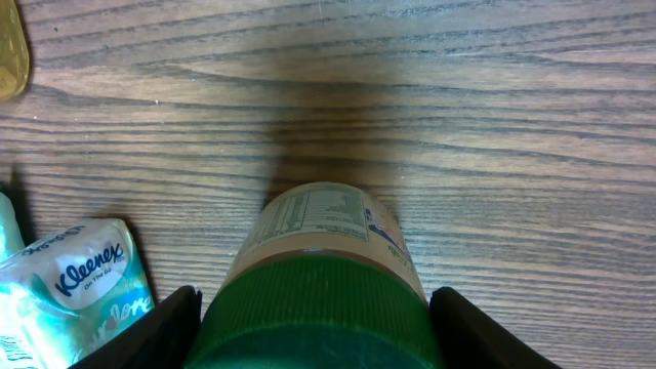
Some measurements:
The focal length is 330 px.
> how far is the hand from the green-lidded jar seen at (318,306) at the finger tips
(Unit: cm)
3.2
